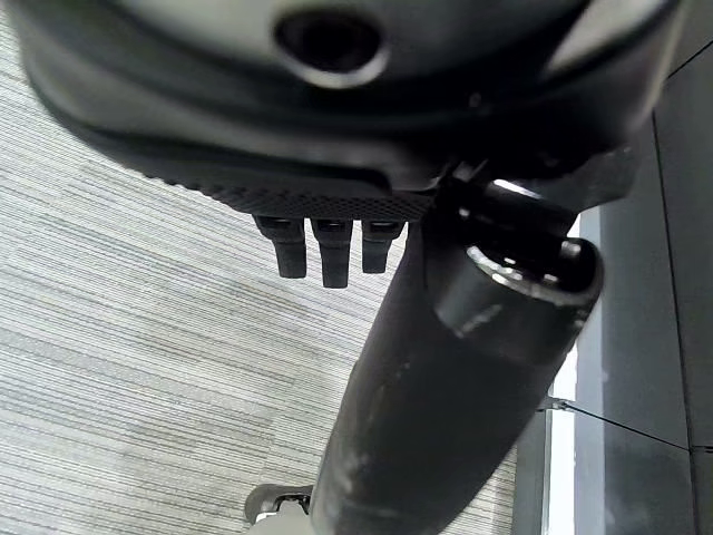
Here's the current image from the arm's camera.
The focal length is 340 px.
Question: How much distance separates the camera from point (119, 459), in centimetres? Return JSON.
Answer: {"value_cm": 47.6}

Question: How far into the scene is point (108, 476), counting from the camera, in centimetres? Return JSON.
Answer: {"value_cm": 46.5}

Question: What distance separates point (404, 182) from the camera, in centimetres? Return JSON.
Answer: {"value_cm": 6.3}

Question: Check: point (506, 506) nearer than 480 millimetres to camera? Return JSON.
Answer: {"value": false}

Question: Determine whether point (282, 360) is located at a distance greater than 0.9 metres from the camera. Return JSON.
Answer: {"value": false}

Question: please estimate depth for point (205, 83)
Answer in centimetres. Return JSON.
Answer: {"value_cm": 4.6}

